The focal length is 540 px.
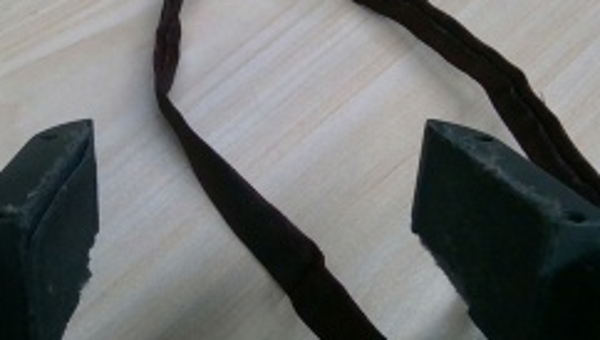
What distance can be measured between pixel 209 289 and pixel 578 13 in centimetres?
17.1

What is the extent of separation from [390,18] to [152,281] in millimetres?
121

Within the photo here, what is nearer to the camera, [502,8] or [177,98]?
[177,98]

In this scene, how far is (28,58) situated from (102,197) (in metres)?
0.054

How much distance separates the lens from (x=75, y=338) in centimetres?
13.0

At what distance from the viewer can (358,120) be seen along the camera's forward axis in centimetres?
17.4

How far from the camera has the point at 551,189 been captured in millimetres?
82

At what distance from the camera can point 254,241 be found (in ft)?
0.490

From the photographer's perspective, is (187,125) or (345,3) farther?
(345,3)

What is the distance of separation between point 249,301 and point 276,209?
0.026 metres

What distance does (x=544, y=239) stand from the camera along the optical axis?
77 mm

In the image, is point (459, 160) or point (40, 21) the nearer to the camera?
point (459, 160)

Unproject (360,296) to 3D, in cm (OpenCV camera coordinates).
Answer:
(1.5, 3.4, 15.2)

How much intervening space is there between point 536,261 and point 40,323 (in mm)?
66

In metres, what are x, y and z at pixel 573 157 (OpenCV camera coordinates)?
(0.082, -0.004, 0.180)

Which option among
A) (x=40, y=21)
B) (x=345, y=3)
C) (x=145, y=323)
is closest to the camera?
(x=145, y=323)

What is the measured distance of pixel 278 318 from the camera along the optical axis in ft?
0.472

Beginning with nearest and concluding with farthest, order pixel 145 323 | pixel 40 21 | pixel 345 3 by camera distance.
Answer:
1. pixel 145 323
2. pixel 40 21
3. pixel 345 3

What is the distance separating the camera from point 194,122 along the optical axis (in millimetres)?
161

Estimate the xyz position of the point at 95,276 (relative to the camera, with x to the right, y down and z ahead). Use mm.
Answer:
(-53, 28, 137)

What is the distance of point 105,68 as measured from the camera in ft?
0.529

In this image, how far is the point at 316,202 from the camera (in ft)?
0.524

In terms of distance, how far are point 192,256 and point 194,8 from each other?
0.086 metres
